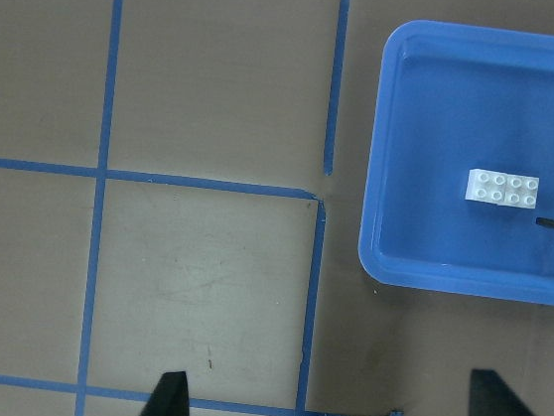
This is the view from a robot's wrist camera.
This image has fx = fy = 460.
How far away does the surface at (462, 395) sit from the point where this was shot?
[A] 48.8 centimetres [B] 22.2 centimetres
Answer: A
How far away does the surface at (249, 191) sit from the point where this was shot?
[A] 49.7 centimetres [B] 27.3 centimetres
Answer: A
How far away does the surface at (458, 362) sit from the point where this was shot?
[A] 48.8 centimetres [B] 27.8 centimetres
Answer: A
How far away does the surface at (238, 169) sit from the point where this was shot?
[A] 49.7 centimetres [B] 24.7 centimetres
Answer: A
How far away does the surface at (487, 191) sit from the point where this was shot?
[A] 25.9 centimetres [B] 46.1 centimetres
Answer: B
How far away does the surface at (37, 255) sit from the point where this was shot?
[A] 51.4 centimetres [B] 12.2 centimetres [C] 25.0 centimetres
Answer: A
